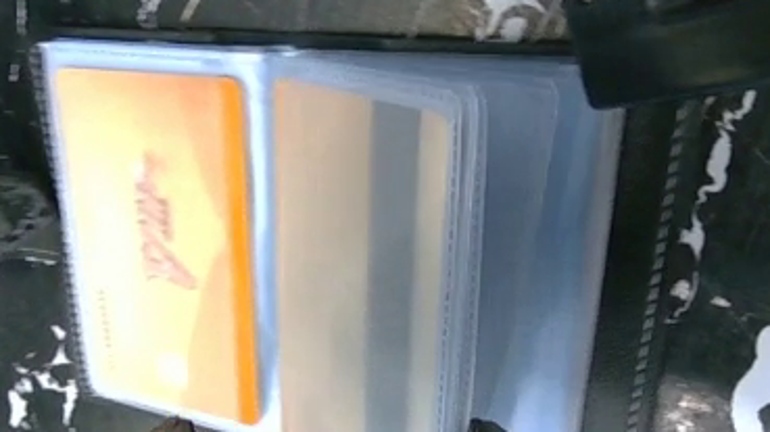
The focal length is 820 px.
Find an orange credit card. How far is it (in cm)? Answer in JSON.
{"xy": [151, 140], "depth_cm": 19.1}
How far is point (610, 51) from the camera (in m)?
0.107
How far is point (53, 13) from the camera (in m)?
0.202
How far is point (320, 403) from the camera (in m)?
0.185
